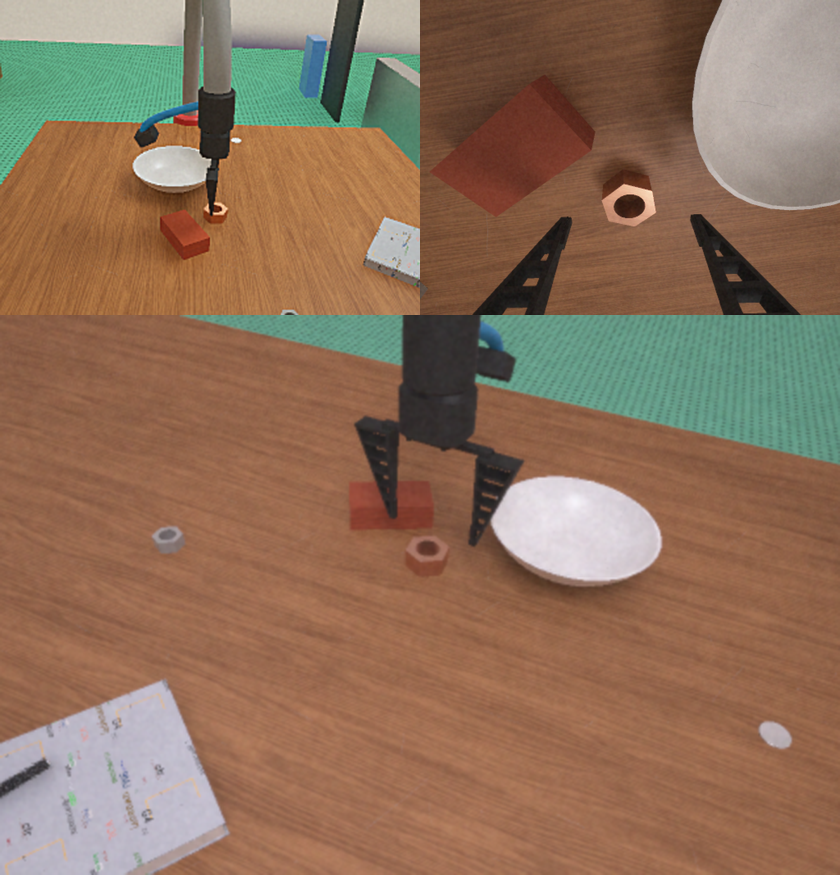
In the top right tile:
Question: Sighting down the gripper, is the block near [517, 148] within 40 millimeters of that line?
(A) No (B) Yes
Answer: A

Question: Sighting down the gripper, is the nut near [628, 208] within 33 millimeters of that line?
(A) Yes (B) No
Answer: A

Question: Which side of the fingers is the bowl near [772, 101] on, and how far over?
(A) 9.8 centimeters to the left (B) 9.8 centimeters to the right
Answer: B

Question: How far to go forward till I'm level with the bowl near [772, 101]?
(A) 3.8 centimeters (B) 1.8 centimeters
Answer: A

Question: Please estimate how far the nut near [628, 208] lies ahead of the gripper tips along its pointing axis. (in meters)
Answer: 0.030 meters

